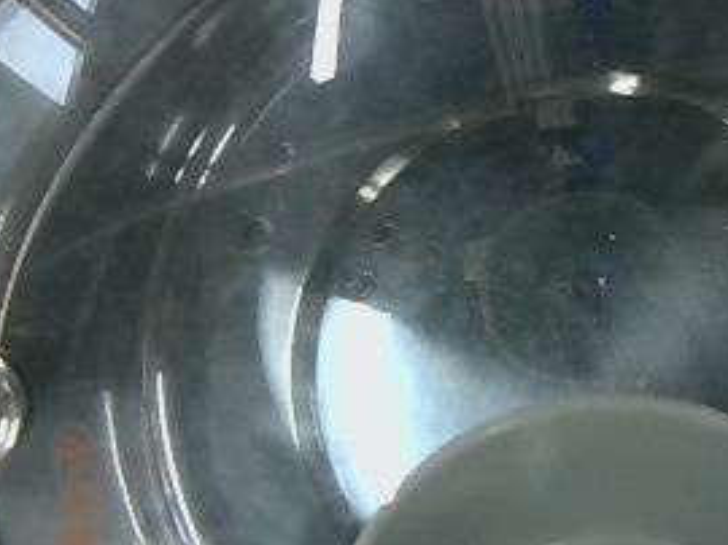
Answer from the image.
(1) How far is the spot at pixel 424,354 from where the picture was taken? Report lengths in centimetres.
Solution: Roughly 24.0cm
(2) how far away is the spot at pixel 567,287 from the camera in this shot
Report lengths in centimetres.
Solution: Roughly 23.6cm
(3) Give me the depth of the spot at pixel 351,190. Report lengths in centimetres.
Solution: Roughly 23.2cm
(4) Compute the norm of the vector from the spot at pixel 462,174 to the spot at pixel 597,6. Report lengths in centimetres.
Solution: Roughly 4.0cm
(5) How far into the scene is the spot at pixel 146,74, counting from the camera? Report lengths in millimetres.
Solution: Roughly 200mm
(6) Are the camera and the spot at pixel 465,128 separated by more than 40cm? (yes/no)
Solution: No
